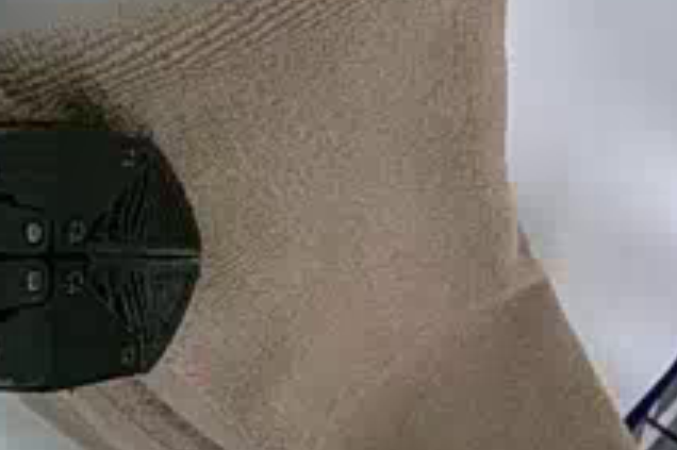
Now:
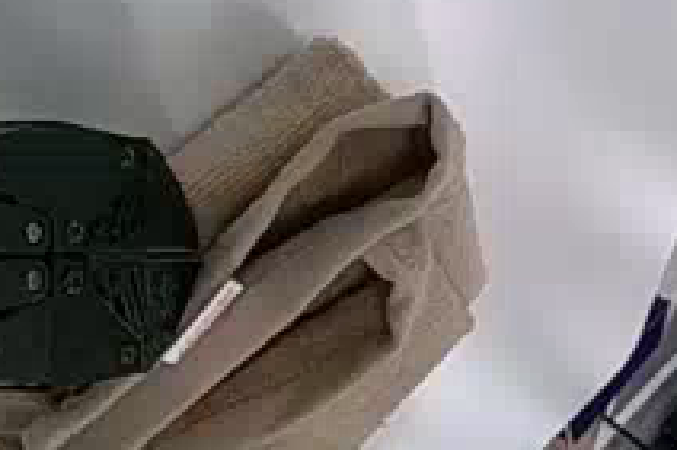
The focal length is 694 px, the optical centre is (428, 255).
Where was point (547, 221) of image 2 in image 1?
[597, 209]
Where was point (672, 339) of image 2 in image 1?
out of view
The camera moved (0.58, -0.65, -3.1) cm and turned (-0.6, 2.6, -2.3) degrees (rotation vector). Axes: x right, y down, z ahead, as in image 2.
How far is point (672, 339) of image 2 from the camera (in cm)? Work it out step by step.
In image 1: out of view, so can't triangulate
Estimated depth ≈ 564.5 cm
